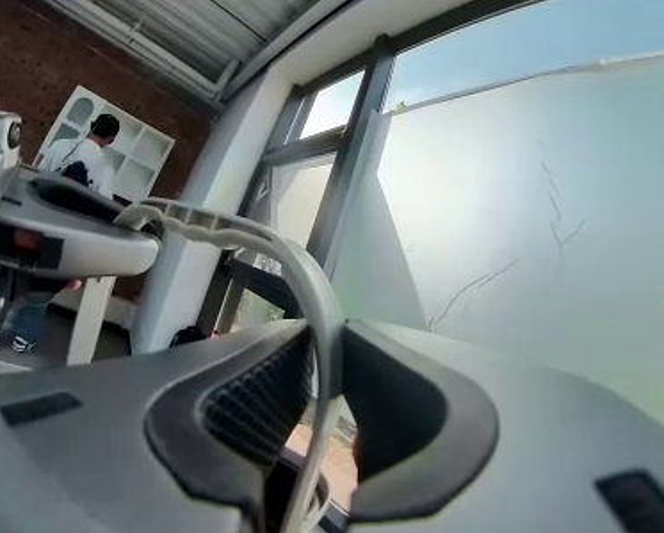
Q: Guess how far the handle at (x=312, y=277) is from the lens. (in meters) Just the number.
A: 0.11
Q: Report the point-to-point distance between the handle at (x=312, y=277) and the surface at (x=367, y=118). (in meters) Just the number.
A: 1.23
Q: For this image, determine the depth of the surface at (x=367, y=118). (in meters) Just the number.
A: 1.12
